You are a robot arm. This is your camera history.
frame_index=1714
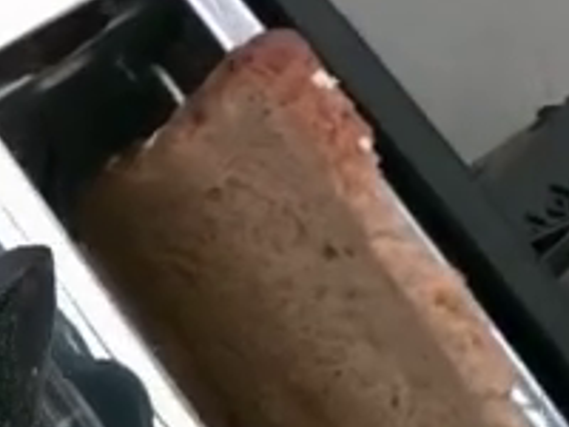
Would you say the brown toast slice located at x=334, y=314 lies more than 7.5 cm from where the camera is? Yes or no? yes
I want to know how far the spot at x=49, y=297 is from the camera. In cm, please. 10.9 cm
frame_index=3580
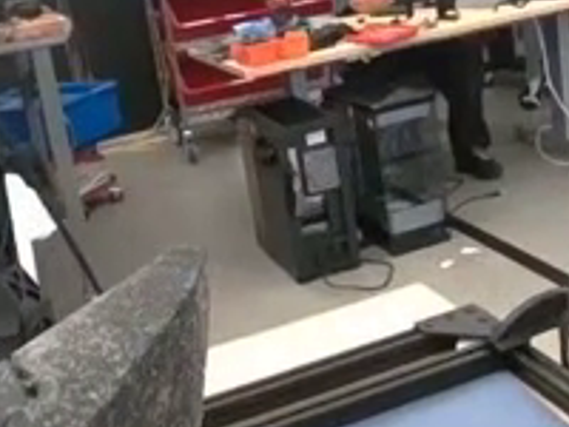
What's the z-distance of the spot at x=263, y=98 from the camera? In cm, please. 312.3 cm
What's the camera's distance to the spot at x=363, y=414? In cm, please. 70.2 cm
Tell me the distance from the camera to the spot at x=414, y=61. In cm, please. 327.4 cm
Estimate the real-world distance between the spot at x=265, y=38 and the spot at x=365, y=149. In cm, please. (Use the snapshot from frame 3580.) 50.7 cm
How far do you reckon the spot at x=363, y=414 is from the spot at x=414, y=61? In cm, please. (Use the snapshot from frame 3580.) 269.7 cm
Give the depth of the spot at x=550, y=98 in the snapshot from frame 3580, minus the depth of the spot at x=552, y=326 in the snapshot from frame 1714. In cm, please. 350.4 cm
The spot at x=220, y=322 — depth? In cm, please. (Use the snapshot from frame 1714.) 12.6 cm
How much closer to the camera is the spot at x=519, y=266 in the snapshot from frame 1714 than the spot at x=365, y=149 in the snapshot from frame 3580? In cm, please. 282.6 cm
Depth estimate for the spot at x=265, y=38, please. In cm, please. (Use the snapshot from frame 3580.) 304.9 cm
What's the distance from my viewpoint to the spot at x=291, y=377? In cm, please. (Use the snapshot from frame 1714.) 12.3 cm
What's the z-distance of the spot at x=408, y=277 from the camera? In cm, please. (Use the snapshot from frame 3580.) 281.7 cm
